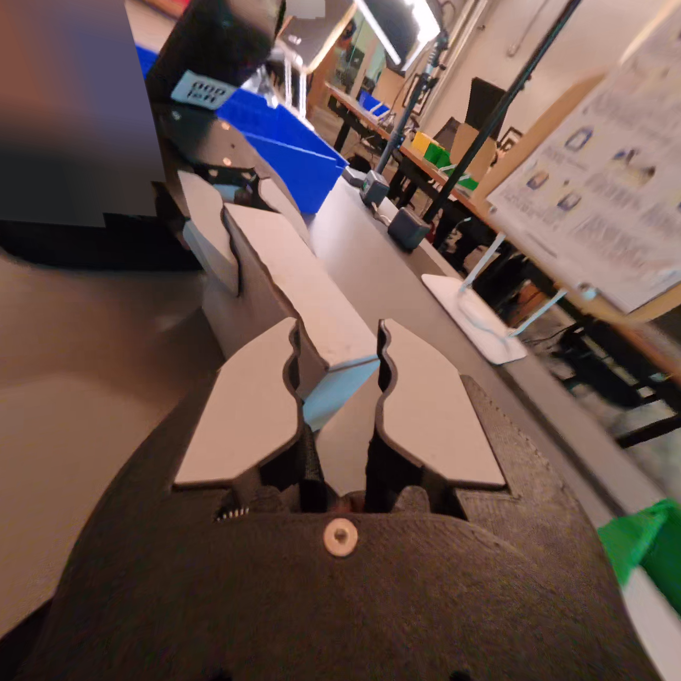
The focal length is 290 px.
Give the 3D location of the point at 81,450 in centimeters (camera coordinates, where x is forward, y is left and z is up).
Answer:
(16.6, 15.0, -6.4)

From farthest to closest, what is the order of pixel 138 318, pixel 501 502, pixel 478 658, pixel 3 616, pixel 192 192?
pixel 138 318 > pixel 192 192 > pixel 3 616 > pixel 501 502 > pixel 478 658

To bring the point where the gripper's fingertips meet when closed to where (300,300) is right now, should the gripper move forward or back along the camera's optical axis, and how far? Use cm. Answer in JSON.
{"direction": "forward", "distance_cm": 2.8}

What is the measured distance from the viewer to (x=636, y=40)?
125.42 inches

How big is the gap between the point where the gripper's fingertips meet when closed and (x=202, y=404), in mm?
79

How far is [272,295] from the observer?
17.6cm

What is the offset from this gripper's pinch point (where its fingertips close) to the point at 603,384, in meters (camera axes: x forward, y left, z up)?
(1.409, -1.432, -0.248)

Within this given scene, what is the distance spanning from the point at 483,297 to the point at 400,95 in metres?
1.90

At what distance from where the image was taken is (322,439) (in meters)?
0.24

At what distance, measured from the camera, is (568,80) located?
11.770ft

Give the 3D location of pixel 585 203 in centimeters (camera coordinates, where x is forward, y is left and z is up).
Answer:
(42.0, -35.9, 20.1)

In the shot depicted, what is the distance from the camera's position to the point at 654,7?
3.03 meters

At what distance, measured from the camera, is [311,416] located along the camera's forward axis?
19.7 centimetres

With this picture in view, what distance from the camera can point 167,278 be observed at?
10.89 inches

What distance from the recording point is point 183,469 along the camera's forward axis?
0.212 feet

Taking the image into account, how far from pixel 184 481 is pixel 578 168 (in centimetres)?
61.0

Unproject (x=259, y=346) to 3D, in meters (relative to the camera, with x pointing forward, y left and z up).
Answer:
(0.105, 0.030, -0.002)

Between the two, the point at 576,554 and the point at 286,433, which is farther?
the point at 286,433

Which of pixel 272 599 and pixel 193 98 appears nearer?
pixel 272 599

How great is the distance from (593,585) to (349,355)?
0.12 m

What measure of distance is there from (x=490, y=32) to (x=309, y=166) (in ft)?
20.14

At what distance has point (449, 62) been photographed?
4.58 metres

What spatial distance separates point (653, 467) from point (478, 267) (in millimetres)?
2944

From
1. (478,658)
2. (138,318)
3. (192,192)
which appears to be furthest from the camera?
(138,318)

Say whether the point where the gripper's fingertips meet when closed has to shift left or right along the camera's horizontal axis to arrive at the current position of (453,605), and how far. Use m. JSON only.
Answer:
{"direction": "right", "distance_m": 0.017}

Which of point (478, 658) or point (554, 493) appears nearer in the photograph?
point (478, 658)

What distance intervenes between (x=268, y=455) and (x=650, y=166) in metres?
0.59
